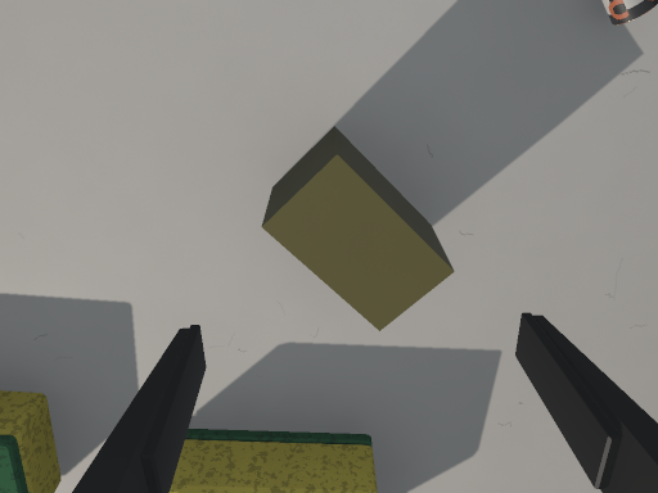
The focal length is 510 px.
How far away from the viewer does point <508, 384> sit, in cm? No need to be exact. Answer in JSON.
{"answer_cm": 24}
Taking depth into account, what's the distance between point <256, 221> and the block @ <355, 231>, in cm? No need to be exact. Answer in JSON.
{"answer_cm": 6}
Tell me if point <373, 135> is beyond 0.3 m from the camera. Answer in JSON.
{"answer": false}
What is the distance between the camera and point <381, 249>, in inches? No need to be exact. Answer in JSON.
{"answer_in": 6}
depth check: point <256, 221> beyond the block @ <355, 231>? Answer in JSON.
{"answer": true}
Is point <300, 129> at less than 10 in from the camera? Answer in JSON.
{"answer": true}
